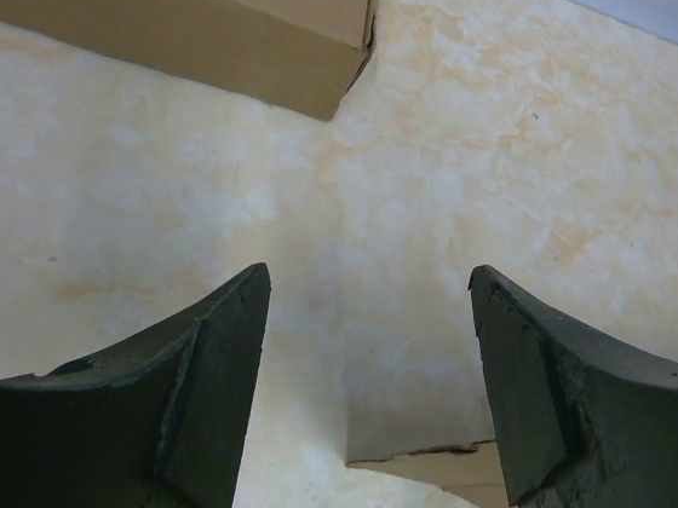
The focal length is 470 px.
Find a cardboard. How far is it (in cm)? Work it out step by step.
Position in the image: (260, 12)
Edge pixels: (11, 23), (372, 23)
Size in the image = 372 - 11 = 361 px
Real size ~ 18.7 cm
Distance from the camera = focal length * real size / size in the image = 470 * 18.7 / 361 = 24.3 cm
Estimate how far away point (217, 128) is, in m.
0.273
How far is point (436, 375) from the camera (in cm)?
28.4
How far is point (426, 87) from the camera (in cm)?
34.7
